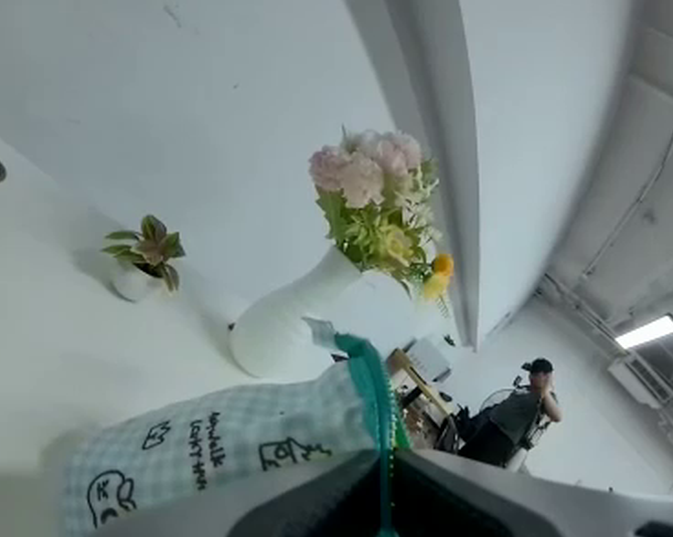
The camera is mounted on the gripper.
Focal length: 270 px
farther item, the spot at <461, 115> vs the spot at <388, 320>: the spot at <388, 320>
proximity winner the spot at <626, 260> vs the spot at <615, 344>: the spot at <626, 260>
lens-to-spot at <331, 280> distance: 36 cm
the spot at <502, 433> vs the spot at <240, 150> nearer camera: the spot at <240, 150>
